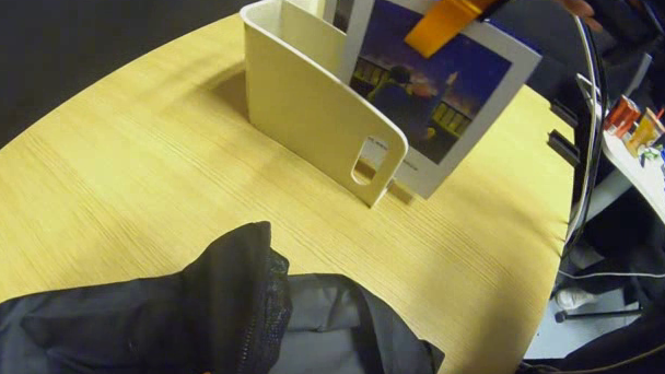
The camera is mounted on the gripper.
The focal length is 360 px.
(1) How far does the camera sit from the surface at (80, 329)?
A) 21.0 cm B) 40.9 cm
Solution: A
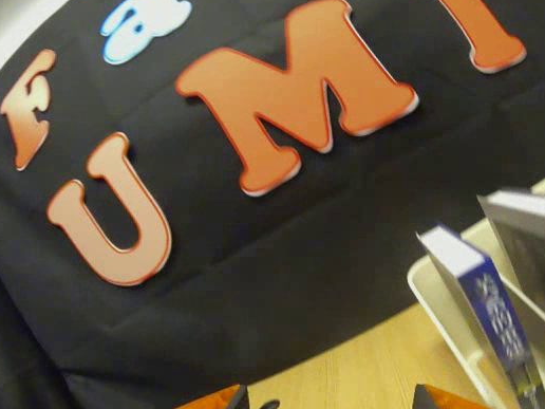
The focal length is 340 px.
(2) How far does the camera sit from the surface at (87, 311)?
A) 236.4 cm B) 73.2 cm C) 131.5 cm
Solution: B
